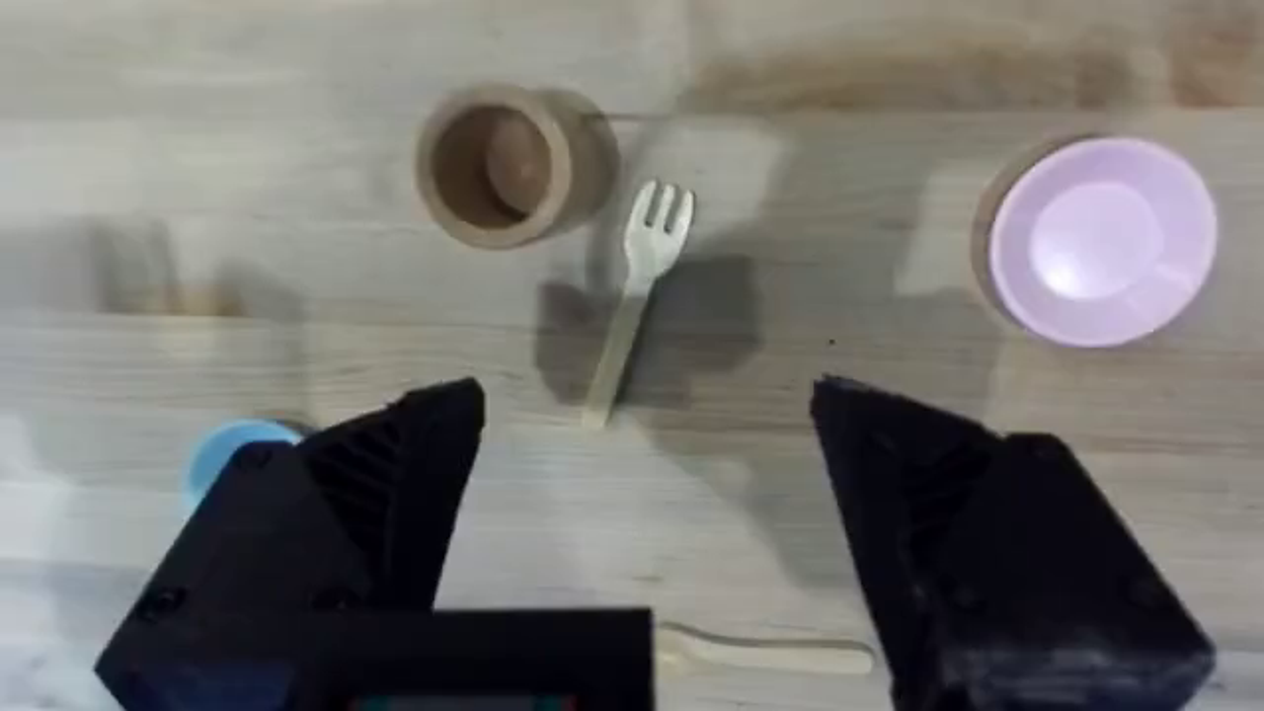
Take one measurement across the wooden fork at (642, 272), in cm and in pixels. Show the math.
Real size ≈ 11.3 cm
Edges: (591, 425), (672, 184)
Size in pixels = √((672 − 591)² + (425 − 184)²) = 254 px
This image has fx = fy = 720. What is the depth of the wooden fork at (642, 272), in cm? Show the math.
Depth = focal length × real size / size in pixels = 720 × 11.3 / 254 = 32.0 cm
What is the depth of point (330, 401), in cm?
34.7
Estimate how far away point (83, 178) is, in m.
0.343
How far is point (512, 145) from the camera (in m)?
0.300
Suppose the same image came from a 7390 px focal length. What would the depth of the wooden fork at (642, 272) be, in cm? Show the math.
Depth = focal length × real size / size in pixels = 7390 × 11.3 / 254 = 328.8 cm
